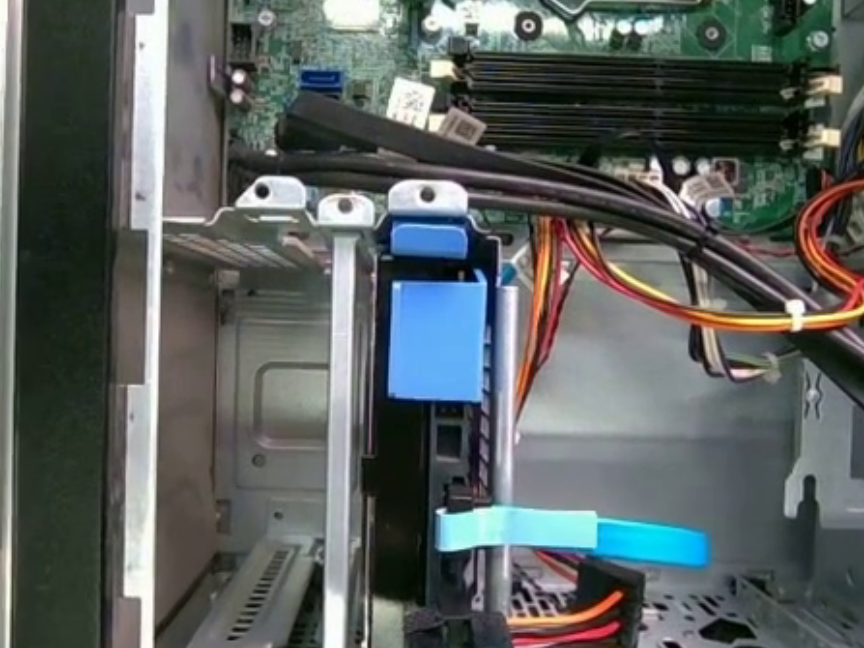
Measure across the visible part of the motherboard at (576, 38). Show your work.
True size ~ 24.3 cm
Edges: (230, 23), (829, 50)
Size in the image = sqrt((829 - 230)**2 + (50 - 23)**2) = 600 px
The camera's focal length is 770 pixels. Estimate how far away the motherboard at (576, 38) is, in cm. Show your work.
Depth = focal length * true size / size in the image = 770 * 24.3 / 600 = 31.2 cm
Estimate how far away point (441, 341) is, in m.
0.167
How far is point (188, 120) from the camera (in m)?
0.261
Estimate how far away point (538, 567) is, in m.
0.319
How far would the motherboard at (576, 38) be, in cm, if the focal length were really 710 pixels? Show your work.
Depth = focal length * true size / size in the image = 710 * 24.3 / 600 = 28.8 cm
